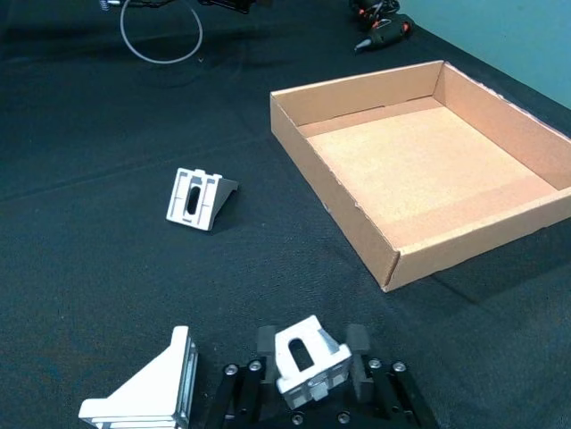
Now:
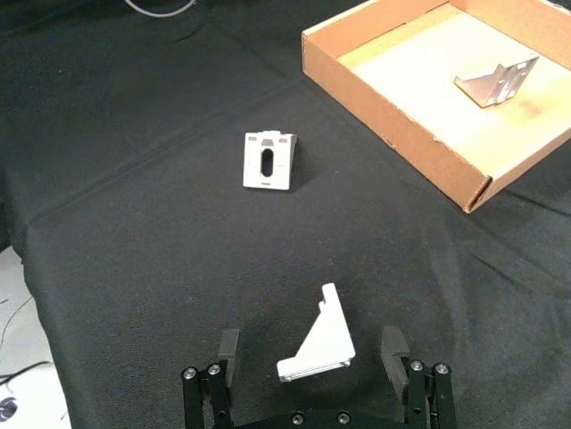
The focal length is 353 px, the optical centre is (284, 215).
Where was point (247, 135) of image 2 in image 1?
[179, 170]
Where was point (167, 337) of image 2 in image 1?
[17, 352]
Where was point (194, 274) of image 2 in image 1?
[79, 293]
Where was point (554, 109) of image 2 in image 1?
[509, 206]
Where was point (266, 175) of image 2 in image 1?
[190, 213]
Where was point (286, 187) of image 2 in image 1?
[206, 227]
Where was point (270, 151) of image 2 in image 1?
[199, 189]
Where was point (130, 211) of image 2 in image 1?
[52, 220]
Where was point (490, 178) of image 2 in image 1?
[398, 253]
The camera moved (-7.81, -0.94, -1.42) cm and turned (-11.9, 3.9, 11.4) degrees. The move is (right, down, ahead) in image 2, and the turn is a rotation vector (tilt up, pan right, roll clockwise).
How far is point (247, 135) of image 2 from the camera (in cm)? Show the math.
Match in image 1: (179, 170)
Lens distortion: small
Without the rotation = (179, 170) rotated by (11.9, -3.9, -11.4) degrees = (132, 117)
Disparity in x = 132 − 247 = -115 px
Pixels from centre = 132 − 284 = -152 px
Depth = (focal length × move right − pixels from centre × move ahead) ÷ disparity = (353 × (-7.81) − (-152) × (-1.42)) ÷ (-115) = (-2756.93 − 215.84) ÷ (-115) = -2972.77 ÷ (-115) = 25.9 cm
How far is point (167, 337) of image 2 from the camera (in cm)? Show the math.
Match in image 1: (17, 352)
Lens distortion: small
Without the rotation = (17, 352) rotated by (11.9, -3.9, -11.4) degrees = (24, 328)
Disparity in x = 24 − 167 = -143 px
Pixels from centre = 24 − 284 = -260 px
Depth = (focal length × move right − pixels from centre × move ahead) ÷ disparity = (353 × (-7.81) − (-260) × (-1.42)) ÷ (-143) = (-2756.93 − 369.2) ÷ (-143) = -3126.13 ÷ (-143) = 21.9 cm
